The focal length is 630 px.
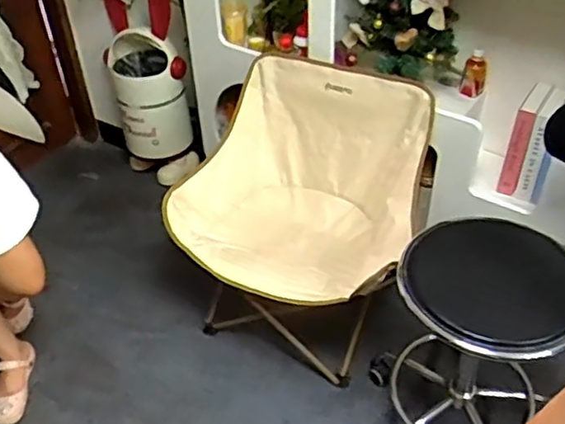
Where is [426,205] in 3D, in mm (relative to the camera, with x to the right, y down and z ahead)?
(429, -18, 1861)

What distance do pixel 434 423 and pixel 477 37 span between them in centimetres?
100.5

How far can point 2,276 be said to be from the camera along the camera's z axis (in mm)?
1471

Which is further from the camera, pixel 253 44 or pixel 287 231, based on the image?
pixel 253 44

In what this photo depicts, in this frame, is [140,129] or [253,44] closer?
[253,44]

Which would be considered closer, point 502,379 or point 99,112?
point 502,379

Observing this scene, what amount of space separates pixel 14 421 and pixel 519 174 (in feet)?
5.00

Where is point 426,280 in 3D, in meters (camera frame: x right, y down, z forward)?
(0.279, 0.132, 1.206)

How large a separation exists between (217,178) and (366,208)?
1.485 feet

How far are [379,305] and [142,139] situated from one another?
1148 mm

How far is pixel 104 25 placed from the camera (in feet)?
7.70

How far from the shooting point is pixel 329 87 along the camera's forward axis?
1.74 meters

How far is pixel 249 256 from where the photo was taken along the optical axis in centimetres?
164.6

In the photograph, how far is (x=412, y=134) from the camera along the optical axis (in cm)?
164.3

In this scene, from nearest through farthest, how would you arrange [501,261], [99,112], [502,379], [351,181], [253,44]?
[501,261]
[502,379]
[351,181]
[253,44]
[99,112]

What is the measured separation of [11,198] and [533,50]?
135.0 cm

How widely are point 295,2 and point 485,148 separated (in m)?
0.75

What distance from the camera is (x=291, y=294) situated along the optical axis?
1.54 m

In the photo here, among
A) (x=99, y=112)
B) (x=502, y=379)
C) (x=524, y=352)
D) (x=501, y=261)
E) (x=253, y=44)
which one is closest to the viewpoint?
(x=524, y=352)

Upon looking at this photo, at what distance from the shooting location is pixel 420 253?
1287mm

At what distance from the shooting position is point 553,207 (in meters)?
1.59

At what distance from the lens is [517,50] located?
5.456ft

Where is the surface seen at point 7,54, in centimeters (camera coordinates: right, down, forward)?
(-98.5, -56.4, 229.6)
